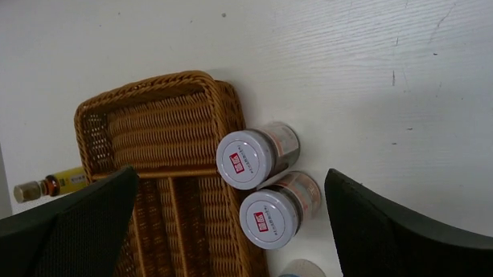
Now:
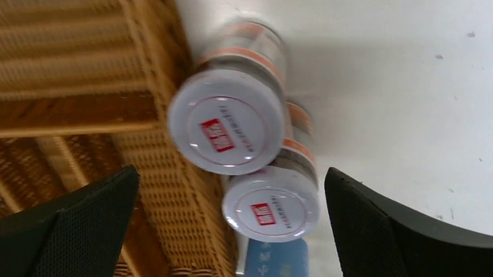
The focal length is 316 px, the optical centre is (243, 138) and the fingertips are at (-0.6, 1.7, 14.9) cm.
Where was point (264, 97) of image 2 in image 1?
[257, 141]
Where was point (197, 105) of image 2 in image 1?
[228, 145]
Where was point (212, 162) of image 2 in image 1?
[234, 180]
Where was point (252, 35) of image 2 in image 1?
[274, 126]
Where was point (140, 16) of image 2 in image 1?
[216, 112]
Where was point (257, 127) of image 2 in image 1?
[254, 157]
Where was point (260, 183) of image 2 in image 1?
[258, 195]
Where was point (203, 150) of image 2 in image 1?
[230, 172]
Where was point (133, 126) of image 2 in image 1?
[205, 171]
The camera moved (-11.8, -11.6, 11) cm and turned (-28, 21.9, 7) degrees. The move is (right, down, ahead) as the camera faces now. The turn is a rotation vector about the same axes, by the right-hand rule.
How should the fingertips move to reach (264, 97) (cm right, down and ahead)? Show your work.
Match in image 1: (257, 141)
Lens distortion: small
Without the rotation = (257, 141) rotated by (28, -21.9, -7) degrees = (112, -27)
Disparity in x = 112 - 264 = -152 px
Pixels from centre = 112 - 243 = -131 px
Depth = (focal length * move right - pixels from centre * move ahead) / disparity = (316 * (-11.8) - (-131) * 11) / (-152) = (-3728.8 - (-1441)) / (-152) = -2287.8 / (-152) = 15.1 cm
Right of the camera = (x - centre x) * depth / focal length = (264 - 243) * 15.1 / 316 = 1.0 cm
Down from the camera = (y - centre y) * depth / focal length = (97 - 138) * 15.1 / 316 = -2.0 cm
From the fingertips = (right, down, depth) - fingertips = (1.0, -2.0, 15.1) - (-0.6, 1.7, 14.9) = (1.6, -3.7, 0.2) cm
Between the fingers? no
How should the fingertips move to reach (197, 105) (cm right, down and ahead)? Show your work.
Match in image 1: (228, 145)
Lens distortion: small
Without the rotation = (228, 145) rotated by (28, -21.9, -7) degrees = (75, -20)
Disparity in y = -20 - 105 = -125 px
Pixels from centre = -20 - 138 = -158 px
Depth = (focal length * move down - pixels from centre * move ahead) / disparity = (316 * (-11.6) - (-158) * 11) / (-125) = (-3665.6 - (-1738)) / (-125) = -1927.6 / (-125) = 15.4 cm
Right of the camera = (x - centre x) * depth / focal length = (197 - 243) * 15.4 / 316 = -2.2 cm
Down from the camera = (y - centre y) * depth / focal length = (105 - 138) * 15.4 / 316 = -1.6 cm
From the fingertips = (right, down, depth) - fingertips = (-2.2, -1.6, 15.4) - (-0.6, 1.7, 14.9) = (-1.6, -3.3, 0.5) cm
Between the fingers? no
